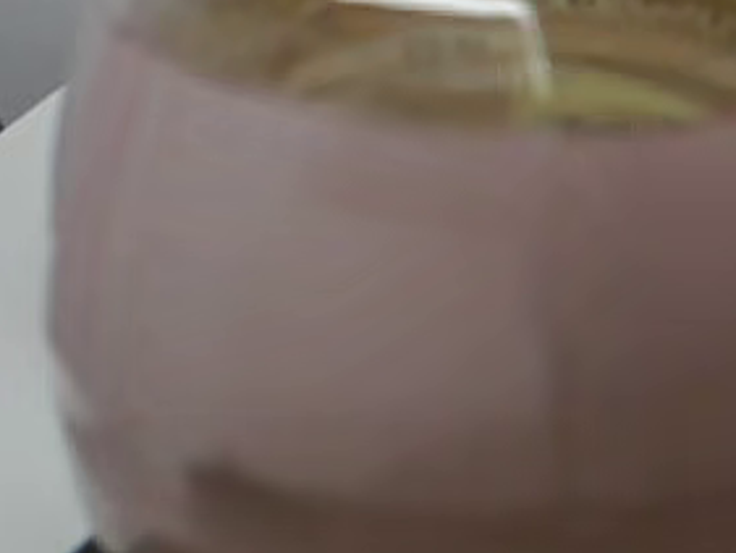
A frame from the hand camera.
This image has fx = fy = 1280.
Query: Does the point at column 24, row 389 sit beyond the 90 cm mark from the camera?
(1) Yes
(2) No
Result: (2)
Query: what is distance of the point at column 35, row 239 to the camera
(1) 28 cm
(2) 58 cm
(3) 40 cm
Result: (3)
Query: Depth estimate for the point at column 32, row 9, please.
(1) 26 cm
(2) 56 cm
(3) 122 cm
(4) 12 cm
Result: (2)
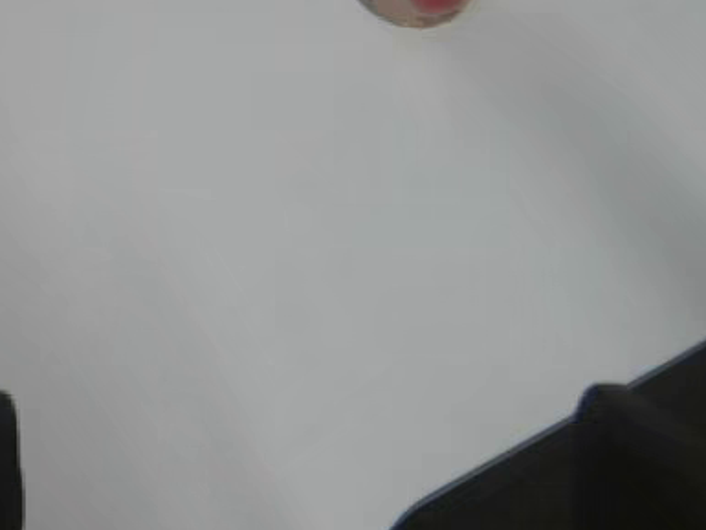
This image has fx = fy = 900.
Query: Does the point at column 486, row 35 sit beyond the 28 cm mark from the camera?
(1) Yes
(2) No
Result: (1)
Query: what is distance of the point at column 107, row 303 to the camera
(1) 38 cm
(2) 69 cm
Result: (1)
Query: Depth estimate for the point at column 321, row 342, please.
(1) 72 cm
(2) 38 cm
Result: (2)
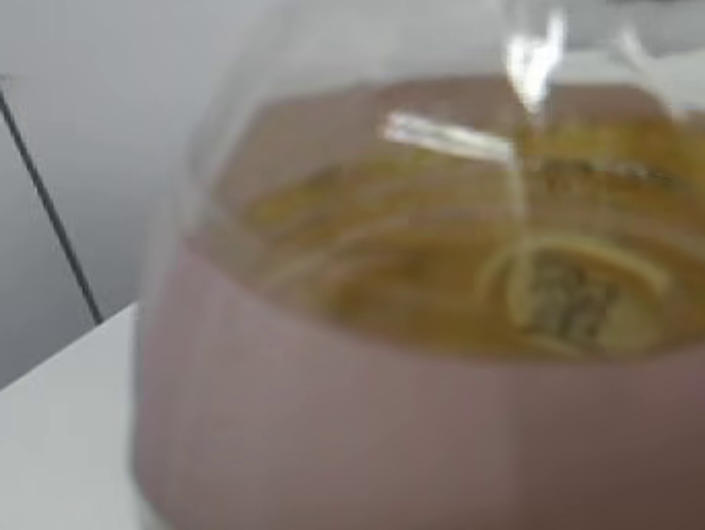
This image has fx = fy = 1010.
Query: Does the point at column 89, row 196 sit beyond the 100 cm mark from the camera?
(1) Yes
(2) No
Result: (2)
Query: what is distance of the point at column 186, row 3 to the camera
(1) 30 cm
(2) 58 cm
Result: (2)
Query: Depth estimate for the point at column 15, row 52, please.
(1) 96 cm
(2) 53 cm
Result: (2)
